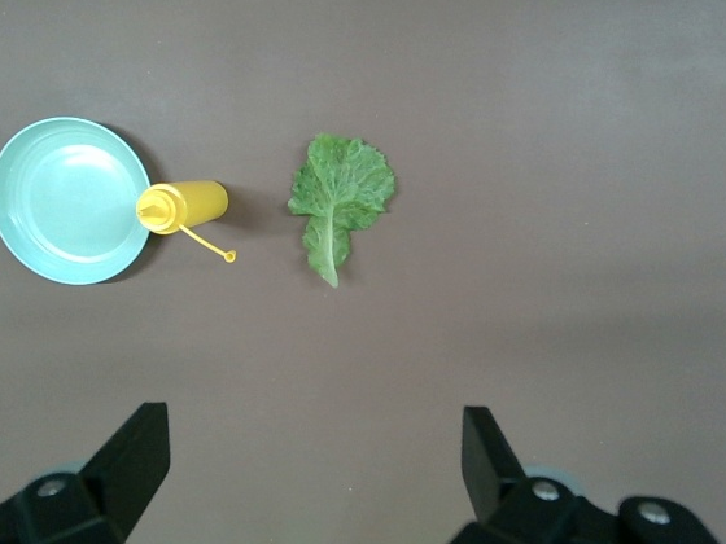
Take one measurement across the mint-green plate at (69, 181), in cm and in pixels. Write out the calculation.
Actual span: about 19.8 cm
Edges: (69, 118), (69, 283)
Apparent span = 283 - 118 = 165 px
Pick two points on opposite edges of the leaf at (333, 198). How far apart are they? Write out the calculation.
Actual span: about 13.8 cm
Edges: (303, 245), (368, 145)
Apparent span = sqrt((368 - 303)^2 + (245 - 145)^2) = 119 px
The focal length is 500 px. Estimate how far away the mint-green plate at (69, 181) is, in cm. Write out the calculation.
Depth = focal length * actual span / apparent span = 500 * 19.8 / 165 = 60.0 cm
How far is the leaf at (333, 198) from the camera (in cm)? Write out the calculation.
Depth = focal length * actual span / apparent span = 500 * 13.8 / 119 = 58.0 cm
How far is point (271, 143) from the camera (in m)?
0.592
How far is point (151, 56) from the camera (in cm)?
58.6
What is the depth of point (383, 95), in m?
0.575
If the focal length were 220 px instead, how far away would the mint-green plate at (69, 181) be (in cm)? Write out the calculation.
Depth = focal length * actual span / apparent span = 220 * 19.8 / 165 = 26.4 cm
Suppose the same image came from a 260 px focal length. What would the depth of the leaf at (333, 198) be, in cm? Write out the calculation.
Depth = focal length * actual span / apparent span = 260 * 13.8 / 119 = 30.2 cm
